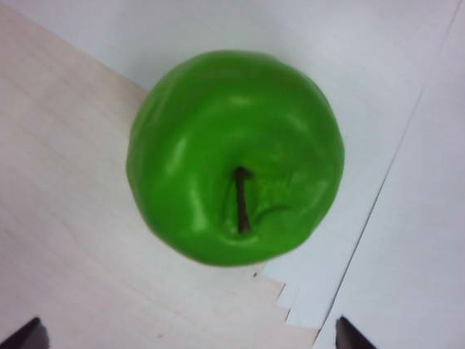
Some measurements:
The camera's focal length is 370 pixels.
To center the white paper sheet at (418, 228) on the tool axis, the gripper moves 124 mm right and 64 mm down.
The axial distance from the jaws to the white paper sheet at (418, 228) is 119 mm.
